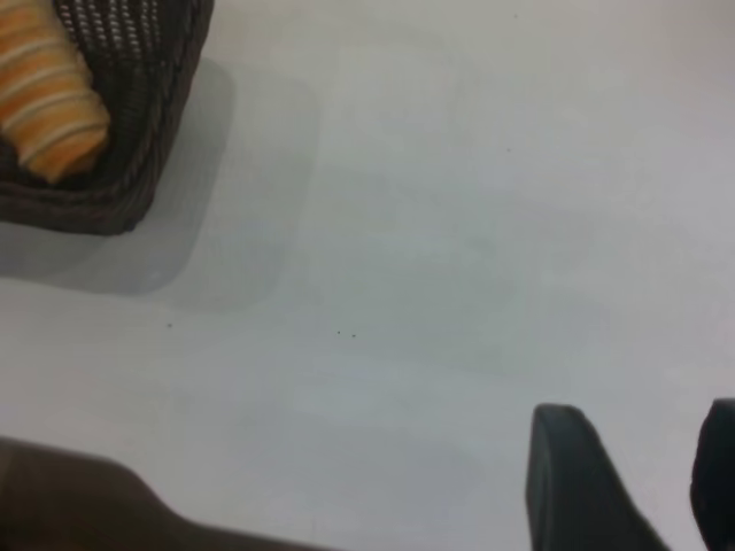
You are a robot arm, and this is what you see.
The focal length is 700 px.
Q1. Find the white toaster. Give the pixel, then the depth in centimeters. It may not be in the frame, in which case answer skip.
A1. skip

